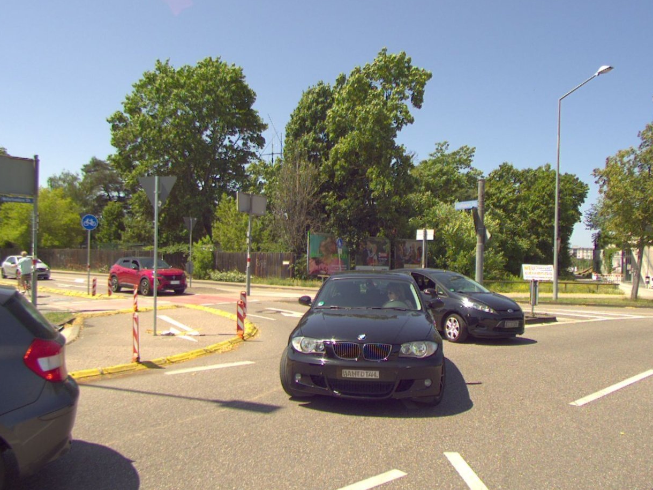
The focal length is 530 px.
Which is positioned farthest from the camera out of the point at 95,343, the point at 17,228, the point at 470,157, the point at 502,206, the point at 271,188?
the point at 502,206

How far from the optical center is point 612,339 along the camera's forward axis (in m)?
11.3

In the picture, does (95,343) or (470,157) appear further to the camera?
(470,157)

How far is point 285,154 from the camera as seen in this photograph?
39886mm

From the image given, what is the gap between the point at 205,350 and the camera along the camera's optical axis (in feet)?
28.6

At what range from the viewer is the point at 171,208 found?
51.7 metres

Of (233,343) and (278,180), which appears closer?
(233,343)

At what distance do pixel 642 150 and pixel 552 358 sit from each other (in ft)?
76.7

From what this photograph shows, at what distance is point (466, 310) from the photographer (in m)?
10.5

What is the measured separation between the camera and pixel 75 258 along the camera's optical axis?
4911 centimetres

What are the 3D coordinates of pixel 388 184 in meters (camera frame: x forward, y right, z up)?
(31.66, 3.62, 3.40)

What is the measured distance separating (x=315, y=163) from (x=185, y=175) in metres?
20.4

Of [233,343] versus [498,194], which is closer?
[233,343]

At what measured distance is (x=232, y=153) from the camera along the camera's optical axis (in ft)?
174

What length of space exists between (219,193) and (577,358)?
4354 centimetres

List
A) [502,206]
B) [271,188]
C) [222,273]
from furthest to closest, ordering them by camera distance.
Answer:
[502,206], [271,188], [222,273]

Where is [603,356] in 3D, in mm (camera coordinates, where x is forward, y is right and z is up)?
(8917, 4571, -1781)

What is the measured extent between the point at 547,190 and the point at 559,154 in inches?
2139

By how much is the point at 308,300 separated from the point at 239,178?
4623 centimetres

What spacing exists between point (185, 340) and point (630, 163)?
89.7 feet

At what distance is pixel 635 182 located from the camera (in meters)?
27.7

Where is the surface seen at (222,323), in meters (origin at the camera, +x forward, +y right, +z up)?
(12.85, -2.56, -1.83)

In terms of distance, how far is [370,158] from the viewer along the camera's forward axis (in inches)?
1403
